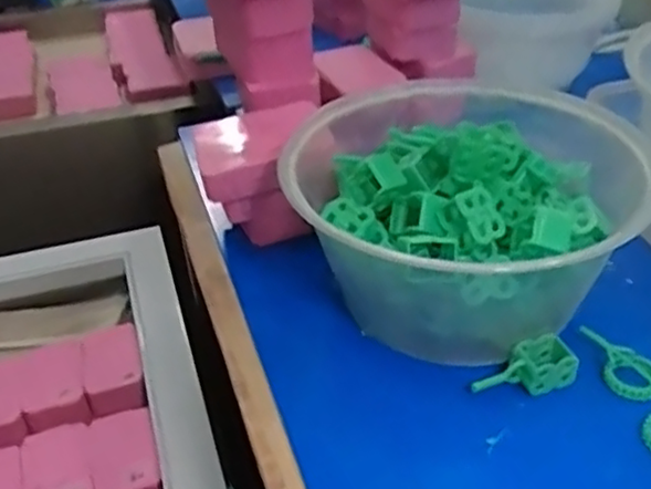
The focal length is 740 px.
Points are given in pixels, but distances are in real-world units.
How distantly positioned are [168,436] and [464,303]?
0.419m

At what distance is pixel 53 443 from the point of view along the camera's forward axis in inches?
20.67

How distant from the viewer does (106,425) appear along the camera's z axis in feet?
1.773

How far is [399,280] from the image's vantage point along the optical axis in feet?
0.977

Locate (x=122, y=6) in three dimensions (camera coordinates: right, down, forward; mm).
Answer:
(-281, -330, 1027)

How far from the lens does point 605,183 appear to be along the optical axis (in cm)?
35.4

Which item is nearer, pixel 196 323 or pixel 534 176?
pixel 534 176

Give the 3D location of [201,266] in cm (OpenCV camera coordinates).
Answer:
(-6.9, 1.2, 41.2)

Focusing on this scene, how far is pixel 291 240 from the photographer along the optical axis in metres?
0.418

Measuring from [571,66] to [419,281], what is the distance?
0.320m

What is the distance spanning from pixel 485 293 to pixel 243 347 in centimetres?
11.3

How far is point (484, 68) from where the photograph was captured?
1.803ft

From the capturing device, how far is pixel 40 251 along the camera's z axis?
0.678m

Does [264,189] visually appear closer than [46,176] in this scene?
Yes

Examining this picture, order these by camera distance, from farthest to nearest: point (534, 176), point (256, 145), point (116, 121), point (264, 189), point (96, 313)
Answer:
point (116, 121) → point (96, 313) → point (256, 145) → point (264, 189) → point (534, 176)

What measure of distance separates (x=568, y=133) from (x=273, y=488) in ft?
0.770

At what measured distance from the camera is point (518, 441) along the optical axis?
0.302 m

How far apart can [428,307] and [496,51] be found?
0.296 meters

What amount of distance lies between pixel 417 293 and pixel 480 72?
0.301 metres

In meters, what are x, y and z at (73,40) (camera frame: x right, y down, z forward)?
(-0.364, -0.294, 1.073)

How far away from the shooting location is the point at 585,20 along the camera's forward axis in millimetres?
519

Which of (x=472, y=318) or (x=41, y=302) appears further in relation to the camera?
(x=41, y=302)

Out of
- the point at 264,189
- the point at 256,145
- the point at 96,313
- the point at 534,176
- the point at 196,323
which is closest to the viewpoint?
the point at 534,176
